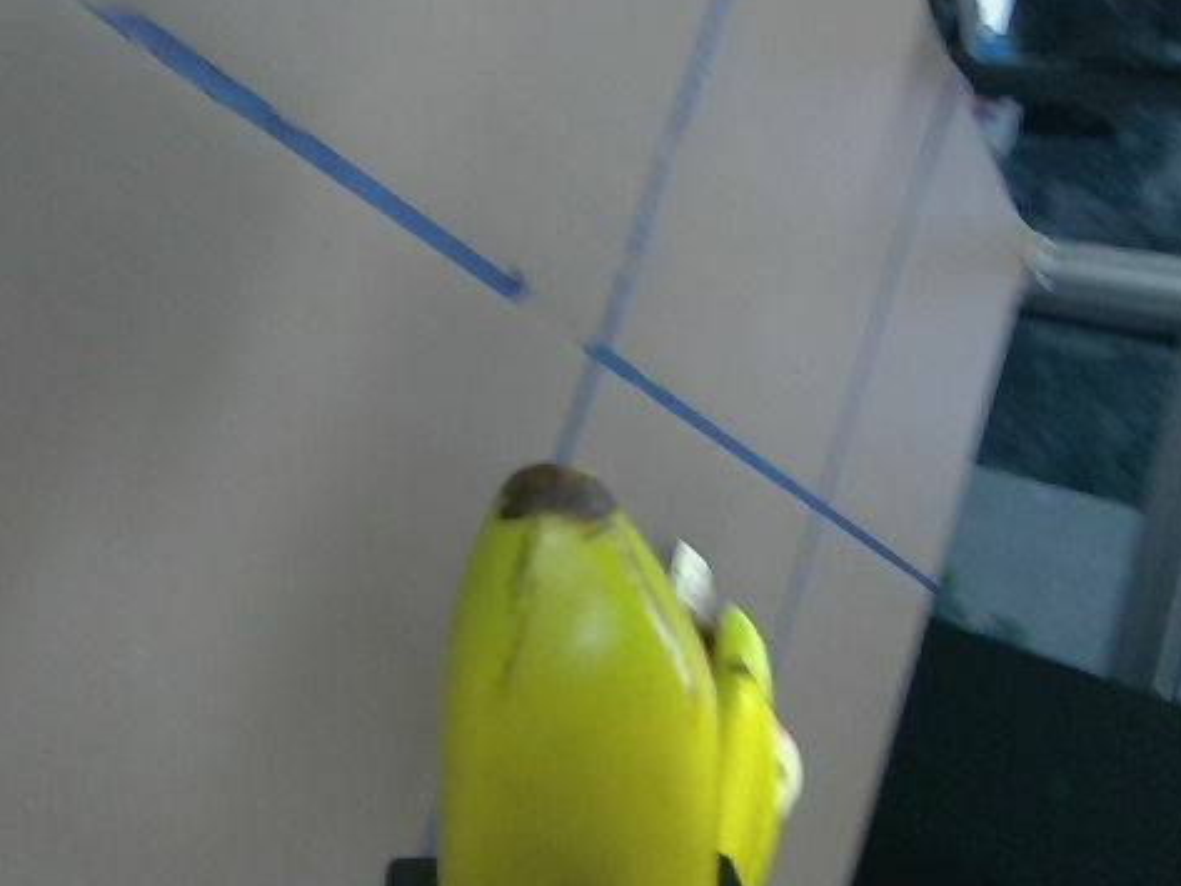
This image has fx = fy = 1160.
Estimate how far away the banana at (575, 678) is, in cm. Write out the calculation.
Physical span ≈ 3.0 cm
Edge pixels: (445, 678), (710, 678)
Span in pixels = 710 - 445 = 265 px
Distance = focal length * physical span / span in pixels = 1160 * 3.0 / 265 = 13.1 cm
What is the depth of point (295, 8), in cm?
43.1
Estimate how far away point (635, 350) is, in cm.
67.2
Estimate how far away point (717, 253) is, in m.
0.732
